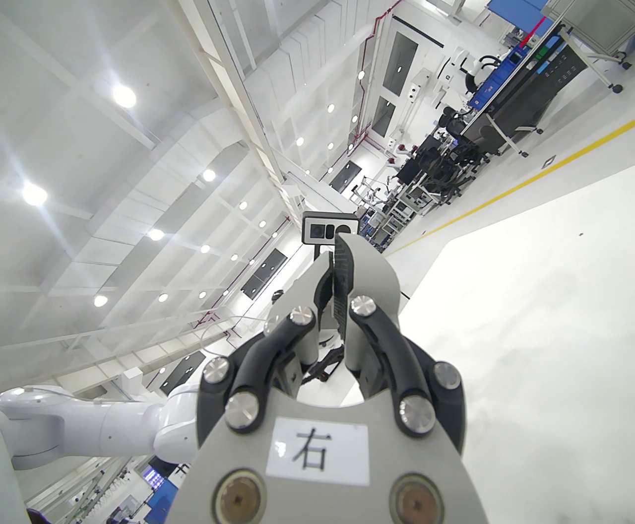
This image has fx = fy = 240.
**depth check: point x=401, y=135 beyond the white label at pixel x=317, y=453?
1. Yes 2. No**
1

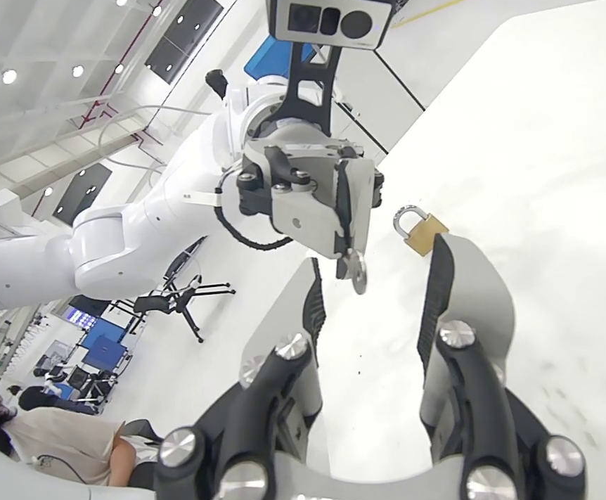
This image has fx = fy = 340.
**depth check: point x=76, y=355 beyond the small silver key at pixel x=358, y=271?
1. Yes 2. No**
1

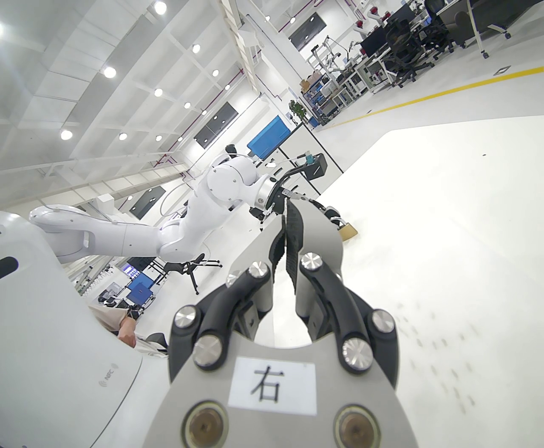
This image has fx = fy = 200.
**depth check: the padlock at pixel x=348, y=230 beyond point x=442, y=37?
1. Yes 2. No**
2

